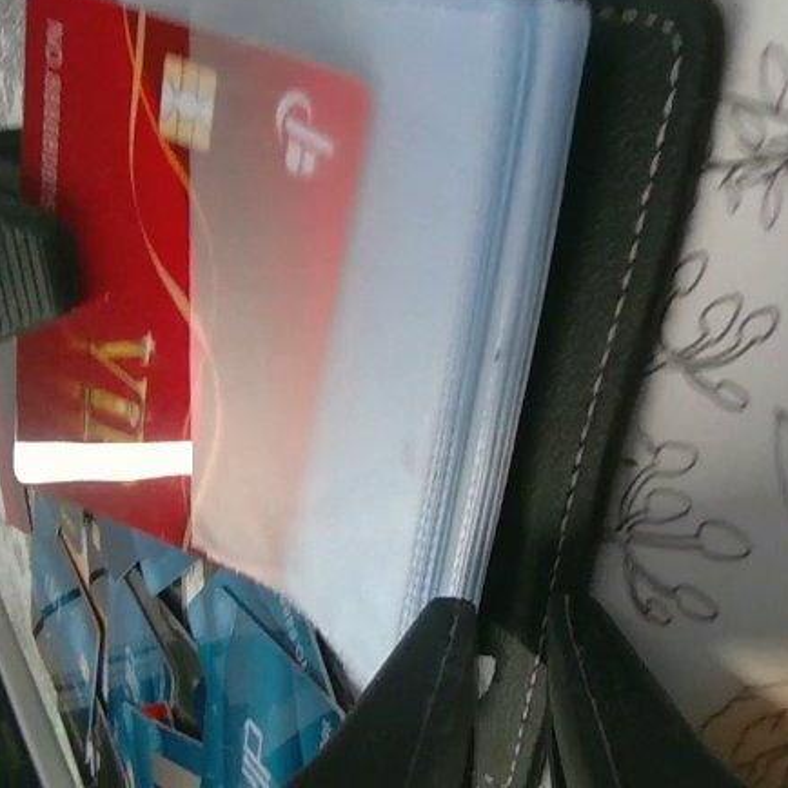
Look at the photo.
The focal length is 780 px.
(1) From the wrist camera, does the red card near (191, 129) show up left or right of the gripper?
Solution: Left for the red card.
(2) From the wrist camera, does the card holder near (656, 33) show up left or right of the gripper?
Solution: Right for the card holder near (656, 33).
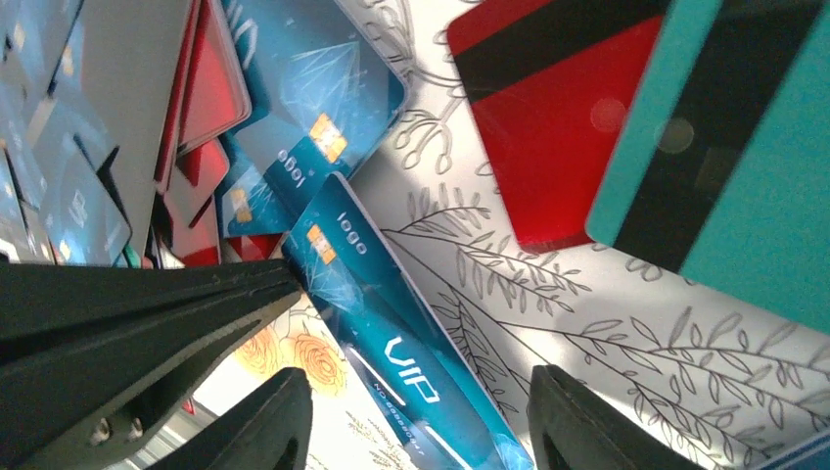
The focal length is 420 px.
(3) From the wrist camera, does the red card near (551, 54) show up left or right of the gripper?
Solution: Right for the red card near (551, 54).
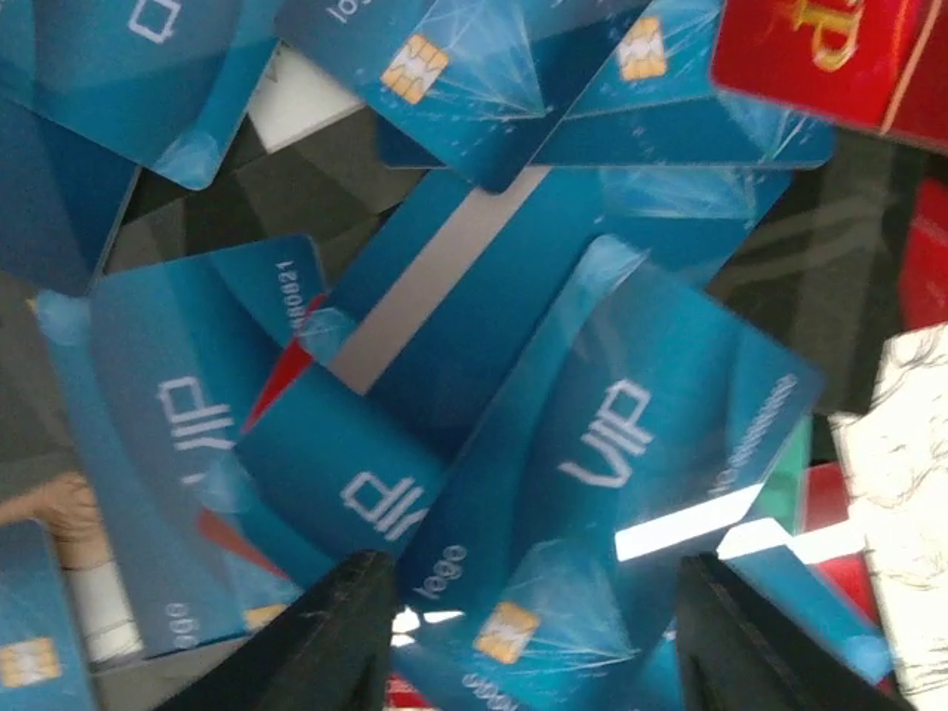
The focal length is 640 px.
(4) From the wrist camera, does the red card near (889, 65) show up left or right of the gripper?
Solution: Right for the red card near (889, 65).
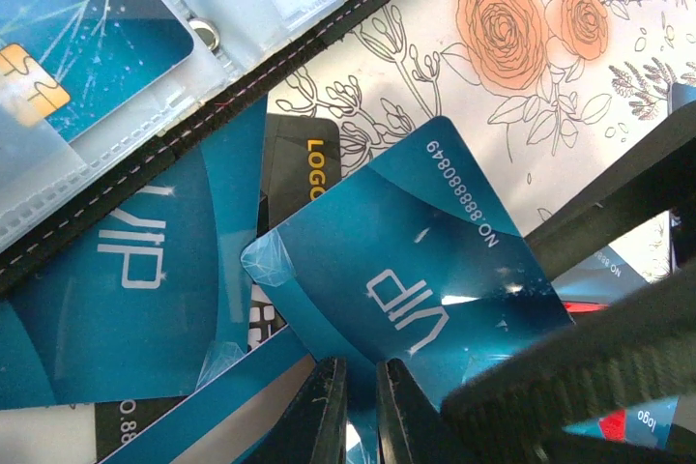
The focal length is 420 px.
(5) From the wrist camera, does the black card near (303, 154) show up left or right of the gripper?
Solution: Left for the black card near (303, 154).
